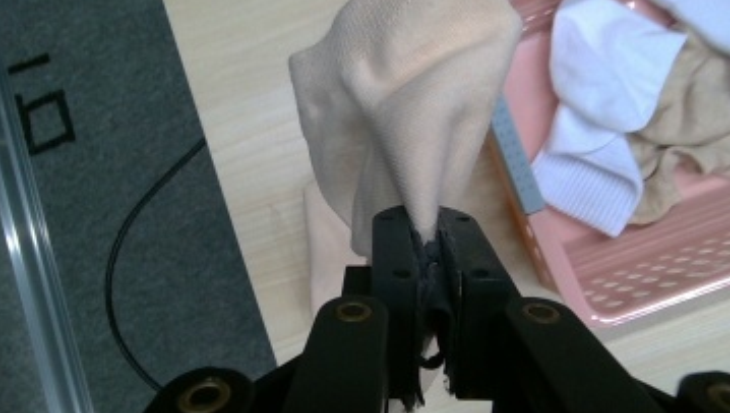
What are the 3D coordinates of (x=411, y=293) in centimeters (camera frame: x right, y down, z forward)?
(0.9, 1.6, 8.0)

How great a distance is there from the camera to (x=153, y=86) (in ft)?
3.27

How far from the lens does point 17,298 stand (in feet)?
3.21

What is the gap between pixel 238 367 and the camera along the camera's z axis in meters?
0.93

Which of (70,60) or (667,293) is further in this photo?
(70,60)

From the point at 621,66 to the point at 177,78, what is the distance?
0.94m

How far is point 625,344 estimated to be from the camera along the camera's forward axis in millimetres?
287

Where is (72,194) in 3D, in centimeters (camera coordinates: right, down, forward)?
(-64.3, -2.6, 99.2)

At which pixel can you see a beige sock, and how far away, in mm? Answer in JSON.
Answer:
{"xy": [413, 108], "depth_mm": 107}

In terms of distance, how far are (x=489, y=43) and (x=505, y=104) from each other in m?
0.12

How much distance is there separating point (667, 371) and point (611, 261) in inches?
3.31

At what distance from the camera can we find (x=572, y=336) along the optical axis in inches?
2.62

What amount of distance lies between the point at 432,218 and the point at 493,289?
1.40 inches

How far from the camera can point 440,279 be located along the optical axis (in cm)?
9.3

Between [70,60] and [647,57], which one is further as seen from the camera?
[70,60]

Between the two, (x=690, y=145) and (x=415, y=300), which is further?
(x=690, y=145)

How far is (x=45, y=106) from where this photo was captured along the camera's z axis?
1012mm

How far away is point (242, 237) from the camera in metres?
0.32
